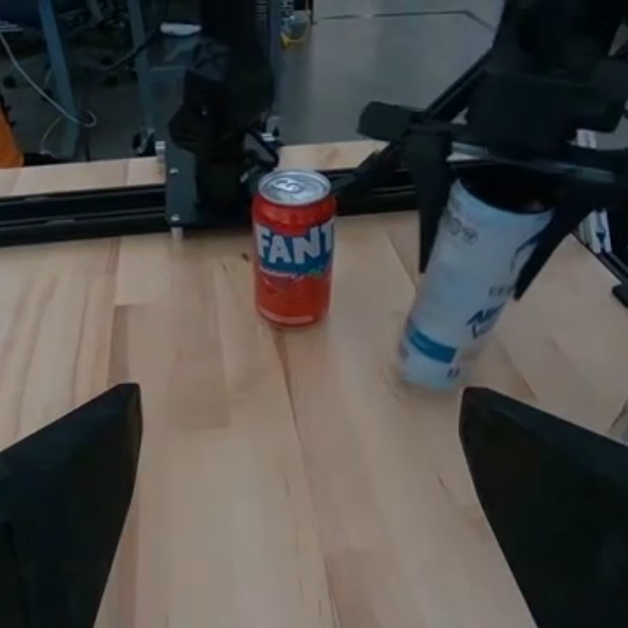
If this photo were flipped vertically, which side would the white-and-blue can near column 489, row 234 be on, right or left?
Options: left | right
right
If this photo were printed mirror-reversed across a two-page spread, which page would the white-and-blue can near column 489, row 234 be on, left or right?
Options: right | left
left
